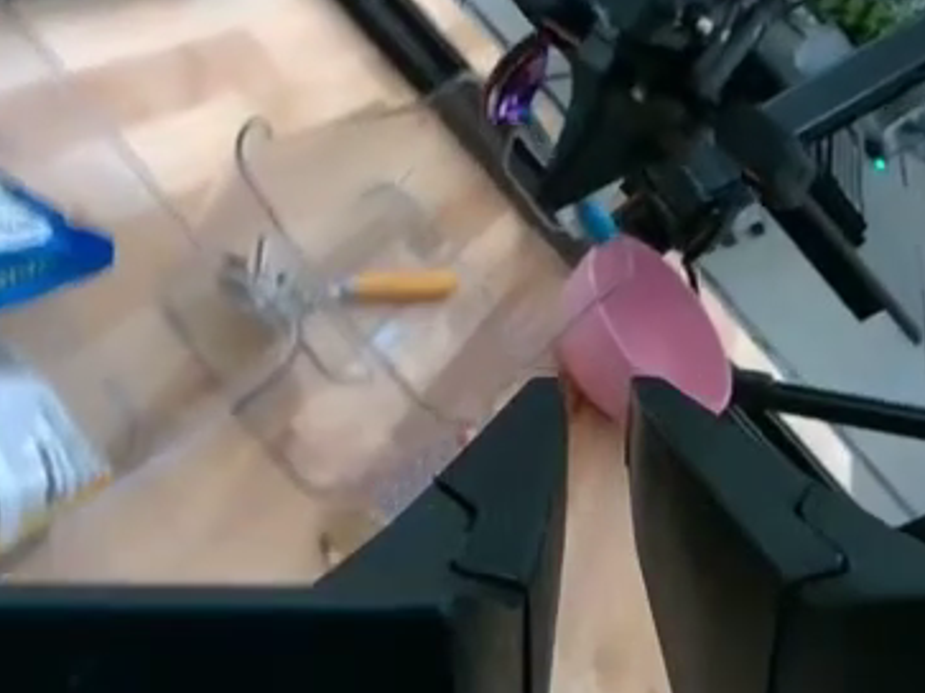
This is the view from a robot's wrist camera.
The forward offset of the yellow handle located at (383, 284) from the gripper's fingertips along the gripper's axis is 15.2 inches.
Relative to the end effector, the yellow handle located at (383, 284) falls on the left.
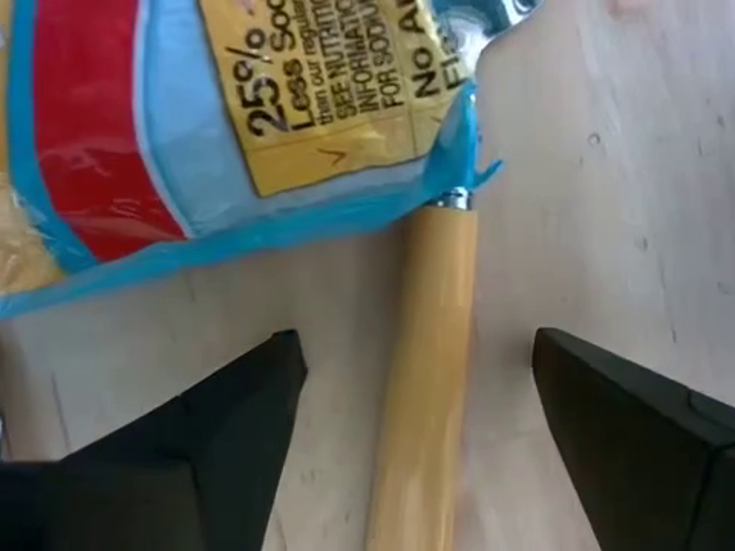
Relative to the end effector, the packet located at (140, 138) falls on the left.
